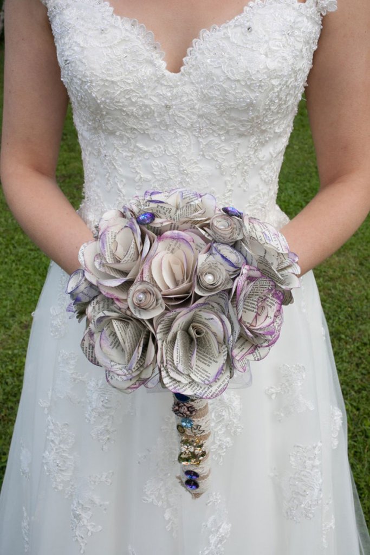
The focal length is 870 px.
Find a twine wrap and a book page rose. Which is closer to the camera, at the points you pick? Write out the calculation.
Twine wrap: pixel (193, 443), depth ≈ 117.1 cm
Book page rose: pixel (195, 347), depth ≈ 102.4 cm
Comparison: 102.4 < 117.1
Closer: book page rose
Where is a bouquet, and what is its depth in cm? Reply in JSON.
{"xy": [182, 304], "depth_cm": 103.7}
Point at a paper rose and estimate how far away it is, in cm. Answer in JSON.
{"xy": [255, 315], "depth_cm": 104.2}
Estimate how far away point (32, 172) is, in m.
1.376
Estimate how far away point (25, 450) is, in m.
1.489
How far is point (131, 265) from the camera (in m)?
1.030
